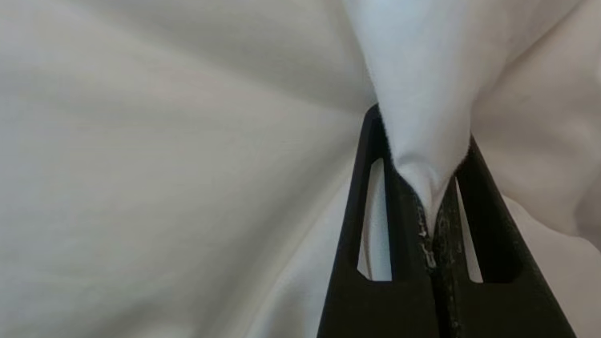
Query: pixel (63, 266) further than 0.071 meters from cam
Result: Yes
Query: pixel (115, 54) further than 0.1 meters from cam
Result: Yes
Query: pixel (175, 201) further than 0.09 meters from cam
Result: Yes
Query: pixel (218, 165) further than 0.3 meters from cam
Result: No
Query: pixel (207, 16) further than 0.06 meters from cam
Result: Yes
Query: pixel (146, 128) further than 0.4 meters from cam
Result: No
